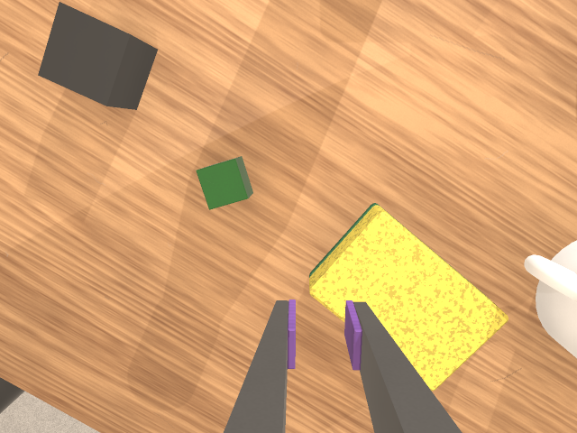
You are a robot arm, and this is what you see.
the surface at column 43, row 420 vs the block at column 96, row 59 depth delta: 43.5 inches
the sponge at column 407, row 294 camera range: 8.6 inches
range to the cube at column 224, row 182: 8.5 inches
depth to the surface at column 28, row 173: 9.6 inches
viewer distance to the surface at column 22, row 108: 9.3 inches
